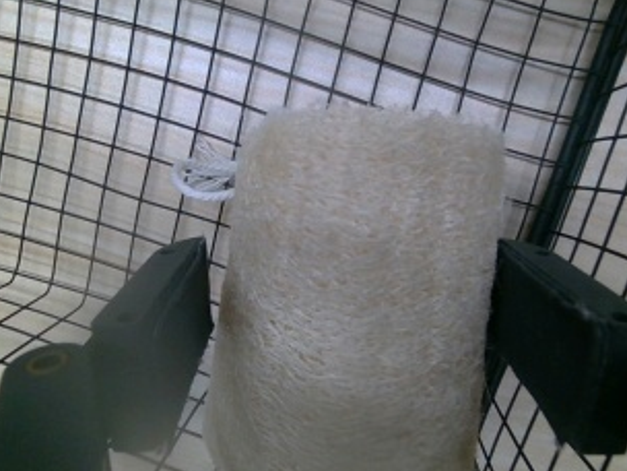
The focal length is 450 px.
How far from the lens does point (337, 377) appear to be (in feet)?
0.232

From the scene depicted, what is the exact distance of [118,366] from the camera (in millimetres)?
65

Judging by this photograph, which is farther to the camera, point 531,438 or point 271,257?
point 531,438

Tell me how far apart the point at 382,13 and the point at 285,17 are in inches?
1.10

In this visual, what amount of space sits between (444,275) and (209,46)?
0.340 feet

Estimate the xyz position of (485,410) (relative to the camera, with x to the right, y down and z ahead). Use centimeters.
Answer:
(5.5, 5.6, 14.2)

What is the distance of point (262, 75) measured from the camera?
5.31 inches

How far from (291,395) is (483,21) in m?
0.112

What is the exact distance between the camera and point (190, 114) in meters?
0.140

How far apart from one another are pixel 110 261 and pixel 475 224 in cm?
12.4

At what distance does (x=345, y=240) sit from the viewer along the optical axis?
69 millimetres

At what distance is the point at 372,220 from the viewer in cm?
6.9

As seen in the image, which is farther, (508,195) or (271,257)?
(508,195)

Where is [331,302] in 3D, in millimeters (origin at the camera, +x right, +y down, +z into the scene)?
(3, 11, 71)

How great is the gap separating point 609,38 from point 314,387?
0.395ft

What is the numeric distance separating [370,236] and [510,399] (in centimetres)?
10.3

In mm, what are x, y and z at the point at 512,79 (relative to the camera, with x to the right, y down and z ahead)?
(56, -44, 126)

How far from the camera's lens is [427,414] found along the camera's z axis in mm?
72

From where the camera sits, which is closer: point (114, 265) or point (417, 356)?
point (417, 356)

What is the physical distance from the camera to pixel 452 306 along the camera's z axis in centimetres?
7.2

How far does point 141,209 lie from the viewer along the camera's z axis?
14.7 cm
